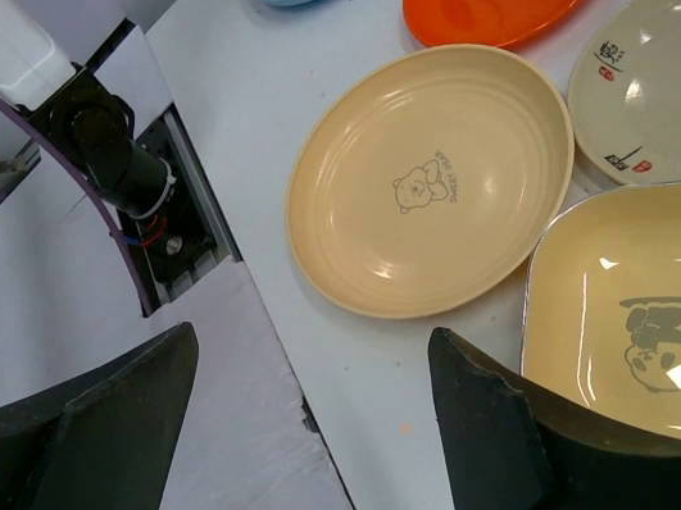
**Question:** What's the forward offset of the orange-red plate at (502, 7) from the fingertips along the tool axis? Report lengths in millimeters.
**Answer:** 303 mm.

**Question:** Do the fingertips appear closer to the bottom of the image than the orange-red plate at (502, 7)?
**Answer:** Yes.

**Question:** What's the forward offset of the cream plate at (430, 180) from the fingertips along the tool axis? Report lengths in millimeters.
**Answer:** 196 mm.

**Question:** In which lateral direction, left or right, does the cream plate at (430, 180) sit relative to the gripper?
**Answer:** Right.

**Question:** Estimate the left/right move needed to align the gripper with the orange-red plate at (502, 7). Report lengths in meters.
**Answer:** Right by 0.127 m.

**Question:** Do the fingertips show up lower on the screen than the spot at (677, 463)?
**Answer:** No.

